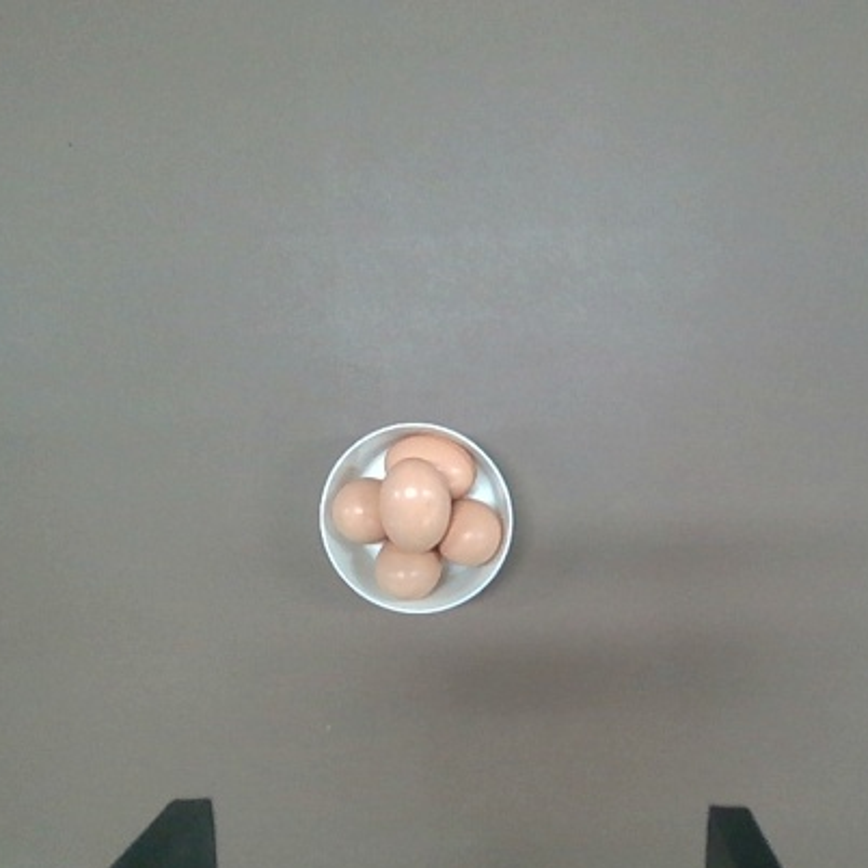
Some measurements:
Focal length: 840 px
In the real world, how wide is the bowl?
approximately 123 mm
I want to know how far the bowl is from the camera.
approximately 531 mm
